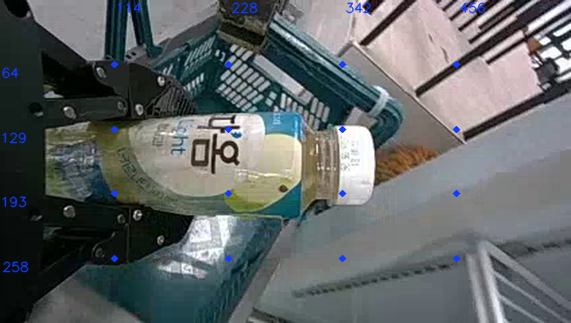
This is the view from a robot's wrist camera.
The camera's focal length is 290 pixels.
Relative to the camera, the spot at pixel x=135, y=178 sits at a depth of 13.8cm.
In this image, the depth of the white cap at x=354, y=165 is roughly 13.6cm.
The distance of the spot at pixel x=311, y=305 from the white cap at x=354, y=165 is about 39.5cm.
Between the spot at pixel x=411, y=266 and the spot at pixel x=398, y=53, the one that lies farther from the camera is the spot at pixel x=398, y=53.
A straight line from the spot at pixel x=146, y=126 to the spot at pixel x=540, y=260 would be 30.3cm long.
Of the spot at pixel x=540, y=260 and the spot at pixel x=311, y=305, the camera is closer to the spot at pixel x=540, y=260.
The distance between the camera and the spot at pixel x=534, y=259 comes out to 23.4cm.
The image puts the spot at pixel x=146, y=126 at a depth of 14.3cm.
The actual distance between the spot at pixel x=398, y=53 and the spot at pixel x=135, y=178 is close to 112.3cm.
